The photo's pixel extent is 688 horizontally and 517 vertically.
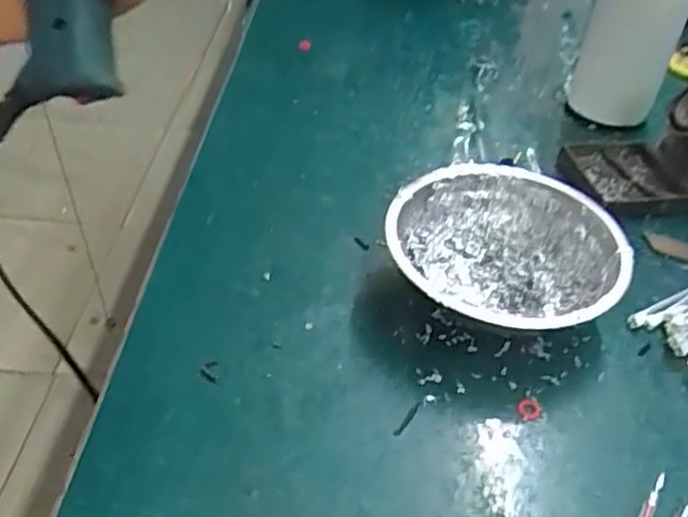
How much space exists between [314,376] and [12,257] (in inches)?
49.74

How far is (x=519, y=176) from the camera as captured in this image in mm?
420

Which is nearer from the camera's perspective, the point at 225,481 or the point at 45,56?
the point at 45,56

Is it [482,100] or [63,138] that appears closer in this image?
[482,100]

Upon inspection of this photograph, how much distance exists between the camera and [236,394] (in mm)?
343

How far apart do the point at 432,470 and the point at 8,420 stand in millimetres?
1003

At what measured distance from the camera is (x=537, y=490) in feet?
1.031

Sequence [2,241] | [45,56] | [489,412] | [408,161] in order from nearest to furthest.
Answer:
[45,56], [489,412], [408,161], [2,241]

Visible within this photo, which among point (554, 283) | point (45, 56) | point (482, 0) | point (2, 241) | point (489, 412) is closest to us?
point (45, 56)

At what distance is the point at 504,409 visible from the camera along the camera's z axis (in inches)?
13.53

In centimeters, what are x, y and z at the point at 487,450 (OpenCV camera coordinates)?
(6.6, 8.8, 32.7)

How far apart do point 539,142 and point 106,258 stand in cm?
112.3

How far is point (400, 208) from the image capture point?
1.312ft

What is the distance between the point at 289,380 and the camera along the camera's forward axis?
0.342 m

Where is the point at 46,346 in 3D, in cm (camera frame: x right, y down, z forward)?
(-52.1, 15.4, 124.8)

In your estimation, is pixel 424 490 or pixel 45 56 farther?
pixel 424 490

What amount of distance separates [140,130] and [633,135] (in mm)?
1525

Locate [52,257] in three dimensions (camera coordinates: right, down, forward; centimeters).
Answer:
(-58.2, -0.3, 142.4)

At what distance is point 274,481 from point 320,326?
3.87 inches

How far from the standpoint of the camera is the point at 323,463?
1.015 feet

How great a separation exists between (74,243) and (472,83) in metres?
1.061

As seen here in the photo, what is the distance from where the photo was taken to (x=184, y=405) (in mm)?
340

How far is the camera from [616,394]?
356mm
